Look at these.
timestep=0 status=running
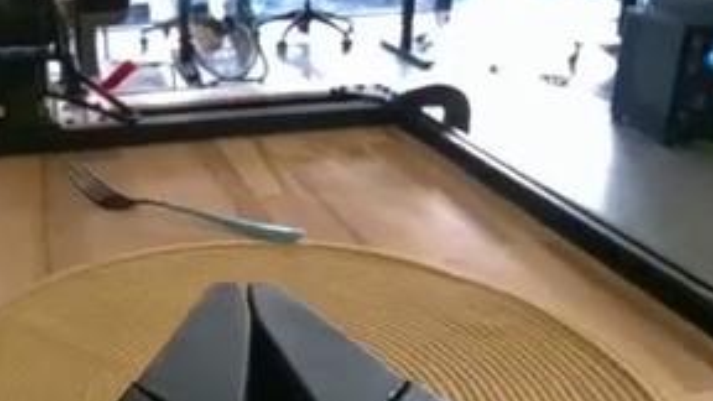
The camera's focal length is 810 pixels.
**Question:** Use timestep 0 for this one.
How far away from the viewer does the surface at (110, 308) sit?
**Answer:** 45.2 centimetres

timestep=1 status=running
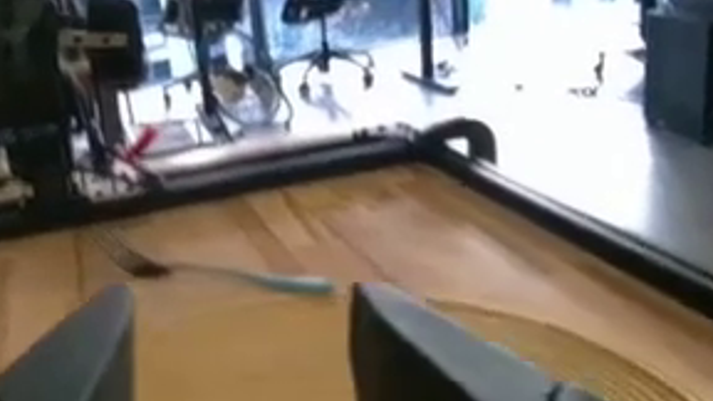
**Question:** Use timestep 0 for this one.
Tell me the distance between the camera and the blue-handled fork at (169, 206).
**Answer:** 59.7 centimetres

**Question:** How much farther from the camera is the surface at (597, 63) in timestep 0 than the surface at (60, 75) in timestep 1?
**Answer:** 374.7 centimetres

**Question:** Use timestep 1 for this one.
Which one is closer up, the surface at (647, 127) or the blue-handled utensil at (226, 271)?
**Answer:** The blue-handled utensil at (226, 271)

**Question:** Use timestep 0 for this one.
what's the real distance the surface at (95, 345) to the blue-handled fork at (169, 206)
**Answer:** 19.7 centimetres

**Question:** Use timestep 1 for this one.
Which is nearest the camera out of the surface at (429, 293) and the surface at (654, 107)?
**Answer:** The surface at (429, 293)

